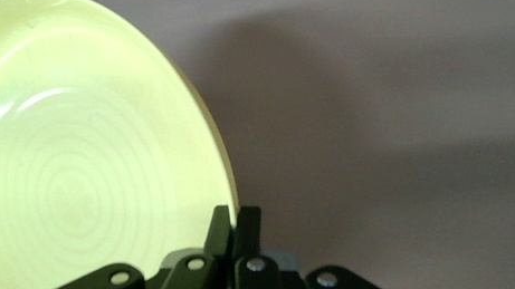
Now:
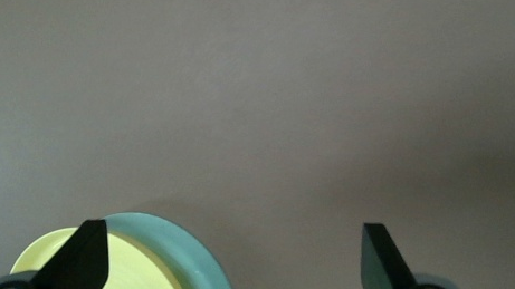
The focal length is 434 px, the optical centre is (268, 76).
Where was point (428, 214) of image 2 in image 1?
out of view
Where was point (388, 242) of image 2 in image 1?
on the gripper
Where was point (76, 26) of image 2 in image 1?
out of view
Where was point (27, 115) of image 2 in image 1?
out of view
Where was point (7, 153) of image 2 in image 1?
out of view
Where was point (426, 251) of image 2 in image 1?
out of view
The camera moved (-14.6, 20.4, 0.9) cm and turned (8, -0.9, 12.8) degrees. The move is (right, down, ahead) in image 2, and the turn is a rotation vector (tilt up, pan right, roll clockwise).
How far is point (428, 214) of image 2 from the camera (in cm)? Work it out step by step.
Same point in image 1: out of view, so can't triangulate
Depth ~ 31.7 cm
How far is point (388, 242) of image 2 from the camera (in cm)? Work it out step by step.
Same point in image 1: it moves with the camera, so can't triangulate
Depth ~ 13.3 cm
